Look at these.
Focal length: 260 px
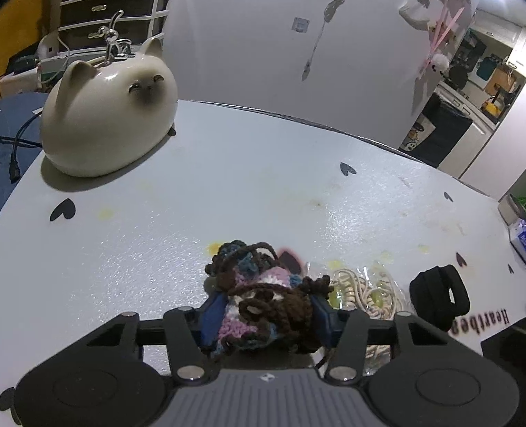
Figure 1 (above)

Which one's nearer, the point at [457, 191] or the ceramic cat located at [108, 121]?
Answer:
the ceramic cat located at [108, 121]
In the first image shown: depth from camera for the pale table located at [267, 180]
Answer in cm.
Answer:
28.9 cm
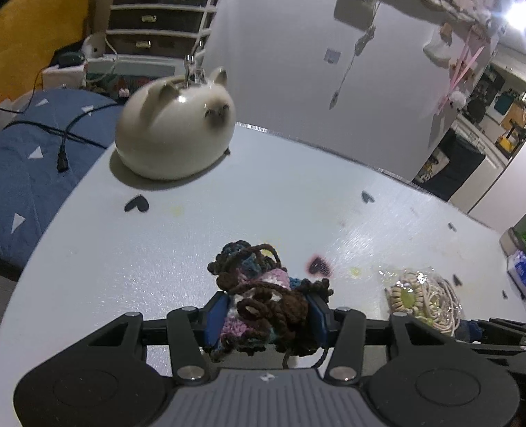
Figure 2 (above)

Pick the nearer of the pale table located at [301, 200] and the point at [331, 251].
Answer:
the point at [331, 251]
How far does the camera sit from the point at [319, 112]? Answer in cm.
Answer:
100.9 cm
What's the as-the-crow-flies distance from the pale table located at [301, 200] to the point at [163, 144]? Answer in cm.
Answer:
19.6 cm
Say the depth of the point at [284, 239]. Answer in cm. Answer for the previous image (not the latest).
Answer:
23.7 cm
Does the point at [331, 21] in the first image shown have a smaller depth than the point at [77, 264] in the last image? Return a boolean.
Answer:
false
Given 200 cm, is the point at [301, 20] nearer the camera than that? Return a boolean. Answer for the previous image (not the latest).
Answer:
true
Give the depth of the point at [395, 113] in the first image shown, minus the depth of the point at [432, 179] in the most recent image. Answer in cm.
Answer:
-21.4 cm
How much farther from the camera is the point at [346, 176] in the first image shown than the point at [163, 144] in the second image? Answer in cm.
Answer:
8.0 cm
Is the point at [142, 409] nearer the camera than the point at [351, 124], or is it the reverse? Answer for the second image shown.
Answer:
the point at [142, 409]
